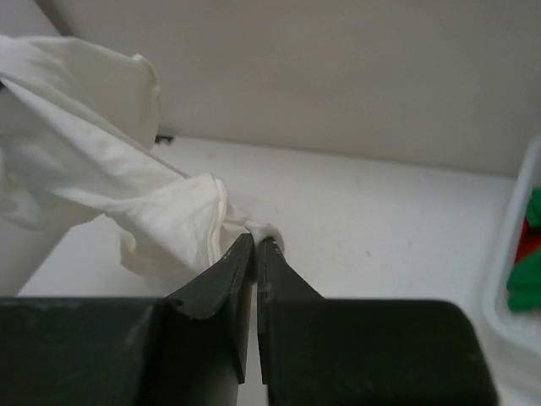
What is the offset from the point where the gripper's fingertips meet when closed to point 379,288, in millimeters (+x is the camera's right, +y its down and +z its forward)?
(190, 119, 405)

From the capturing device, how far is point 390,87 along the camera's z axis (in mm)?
554

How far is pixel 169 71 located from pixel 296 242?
467 mm

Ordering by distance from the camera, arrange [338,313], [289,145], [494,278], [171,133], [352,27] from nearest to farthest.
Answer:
[338,313] → [494,278] → [352,27] → [289,145] → [171,133]

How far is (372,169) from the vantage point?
0.711 m

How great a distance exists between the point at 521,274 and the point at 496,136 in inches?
9.00

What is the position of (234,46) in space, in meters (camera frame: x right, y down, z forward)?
(-0.067, -0.301, 0.612)

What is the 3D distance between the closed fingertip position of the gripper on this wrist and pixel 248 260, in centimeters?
3.6

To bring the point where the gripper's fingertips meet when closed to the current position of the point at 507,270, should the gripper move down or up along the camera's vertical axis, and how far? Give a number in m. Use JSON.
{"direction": "down", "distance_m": 0.072}

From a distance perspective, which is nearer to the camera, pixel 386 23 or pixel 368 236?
pixel 386 23

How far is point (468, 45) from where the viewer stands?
1.514 ft

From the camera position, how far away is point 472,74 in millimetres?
487

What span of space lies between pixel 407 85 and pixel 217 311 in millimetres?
575

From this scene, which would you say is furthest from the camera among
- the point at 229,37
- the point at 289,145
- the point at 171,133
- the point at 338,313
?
the point at 171,133

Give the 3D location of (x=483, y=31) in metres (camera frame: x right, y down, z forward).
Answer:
(0.287, -0.239, 0.443)

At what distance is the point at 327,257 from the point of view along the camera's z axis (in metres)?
0.614

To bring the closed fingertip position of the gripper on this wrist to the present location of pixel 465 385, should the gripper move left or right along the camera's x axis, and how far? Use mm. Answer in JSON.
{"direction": "right", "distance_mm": 24}

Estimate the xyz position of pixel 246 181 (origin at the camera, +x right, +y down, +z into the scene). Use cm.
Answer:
(-5.8, -6.3, 78.8)

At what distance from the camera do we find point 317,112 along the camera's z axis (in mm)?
653

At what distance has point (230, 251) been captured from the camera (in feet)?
0.392

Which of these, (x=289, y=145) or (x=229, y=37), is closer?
(x=229, y=37)

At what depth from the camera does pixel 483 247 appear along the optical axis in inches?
21.72

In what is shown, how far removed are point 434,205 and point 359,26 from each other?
0.345 metres

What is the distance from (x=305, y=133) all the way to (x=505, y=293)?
45.3 centimetres

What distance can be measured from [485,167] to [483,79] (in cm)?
17.6

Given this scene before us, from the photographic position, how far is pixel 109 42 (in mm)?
731

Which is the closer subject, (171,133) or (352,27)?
(352,27)
